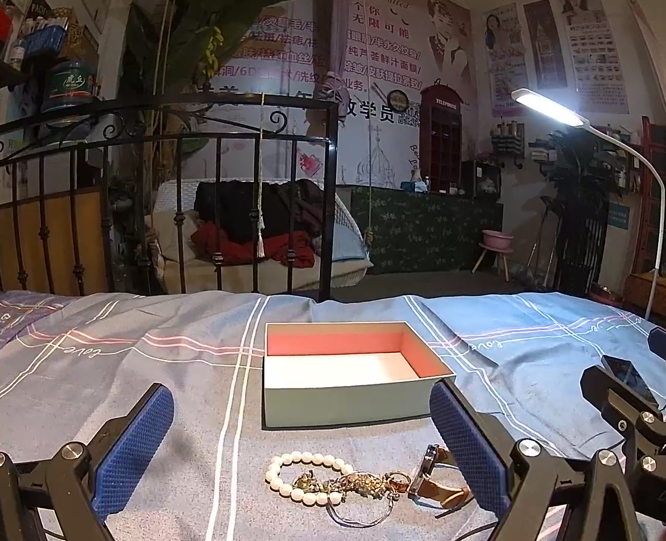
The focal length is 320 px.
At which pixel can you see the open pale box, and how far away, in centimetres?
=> <346, 399>, 28.4 cm
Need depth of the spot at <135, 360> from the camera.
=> Approx. 33.6 cm
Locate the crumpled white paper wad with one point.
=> Not visible
